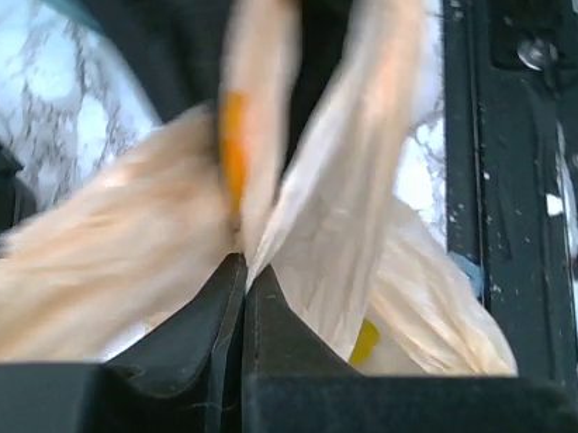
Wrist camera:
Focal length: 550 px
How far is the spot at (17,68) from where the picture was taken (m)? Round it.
0.47 meters
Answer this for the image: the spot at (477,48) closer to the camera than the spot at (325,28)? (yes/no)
no
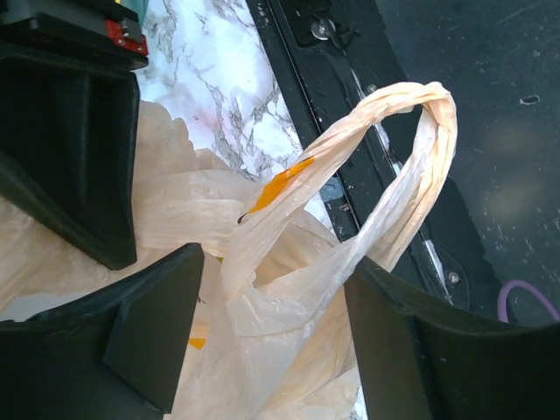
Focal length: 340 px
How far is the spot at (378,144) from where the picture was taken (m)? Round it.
0.41 meters
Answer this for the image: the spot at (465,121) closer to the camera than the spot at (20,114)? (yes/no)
no
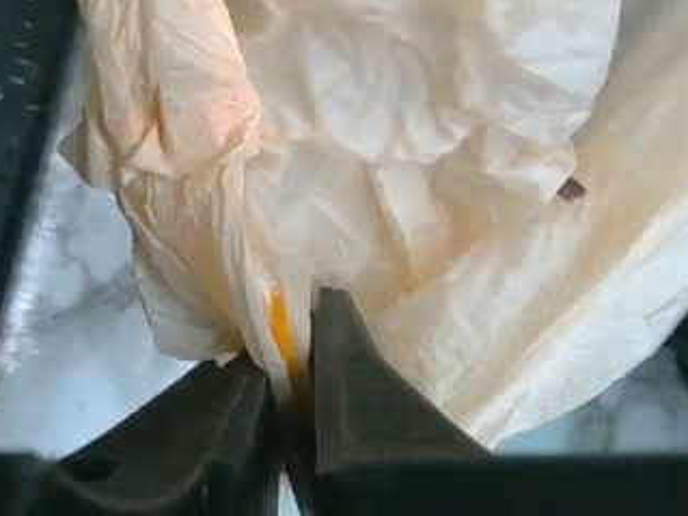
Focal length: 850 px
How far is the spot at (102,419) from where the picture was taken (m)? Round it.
0.30 meters
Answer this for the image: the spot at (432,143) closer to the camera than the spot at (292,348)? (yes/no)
no
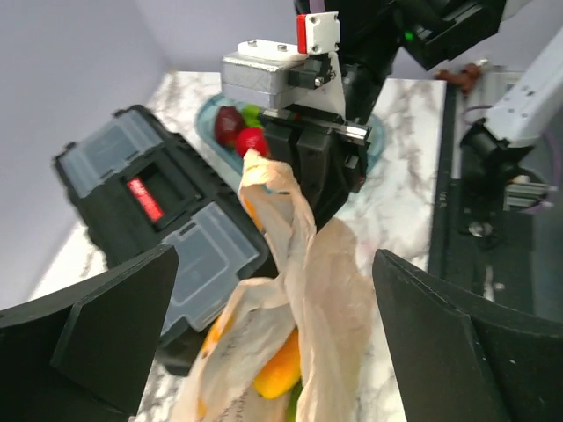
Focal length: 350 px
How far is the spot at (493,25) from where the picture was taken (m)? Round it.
0.25 meters
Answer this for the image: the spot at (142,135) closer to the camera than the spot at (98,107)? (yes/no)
yes
